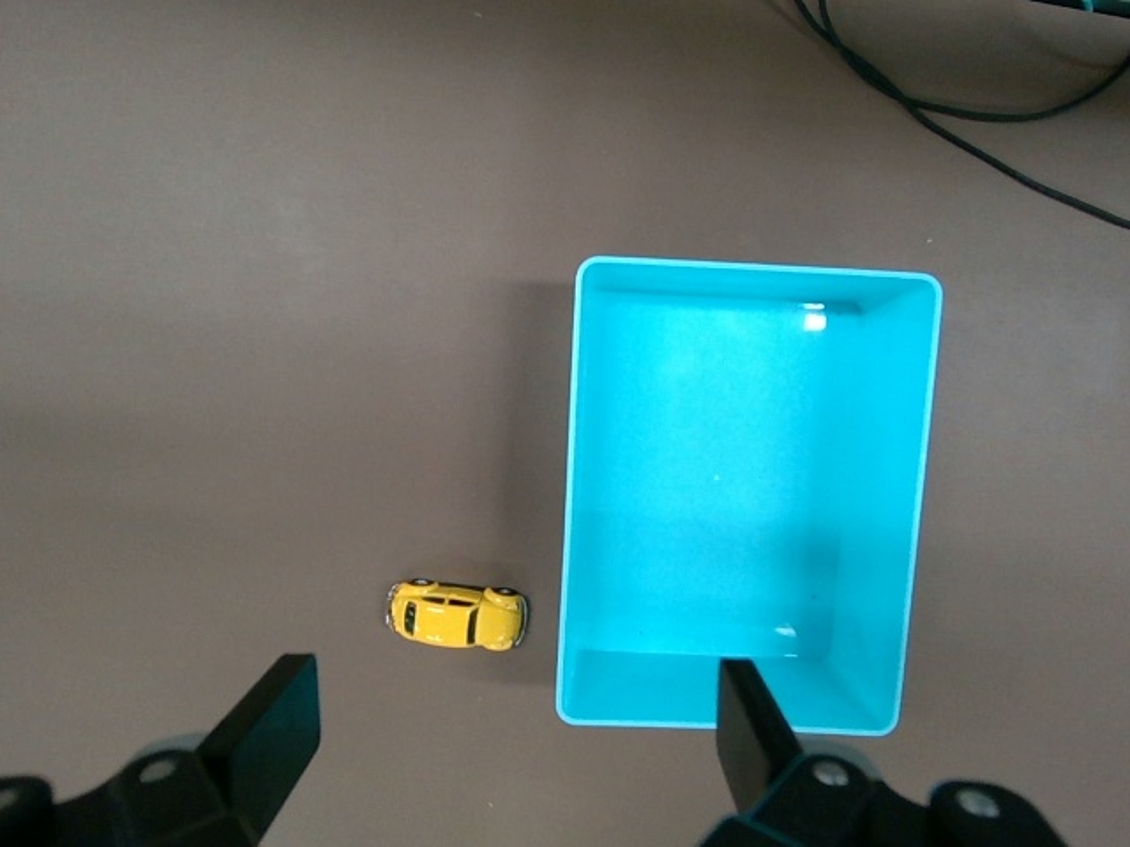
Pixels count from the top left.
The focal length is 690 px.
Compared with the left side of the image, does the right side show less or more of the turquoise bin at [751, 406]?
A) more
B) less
A
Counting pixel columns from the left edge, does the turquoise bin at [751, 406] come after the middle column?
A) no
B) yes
B
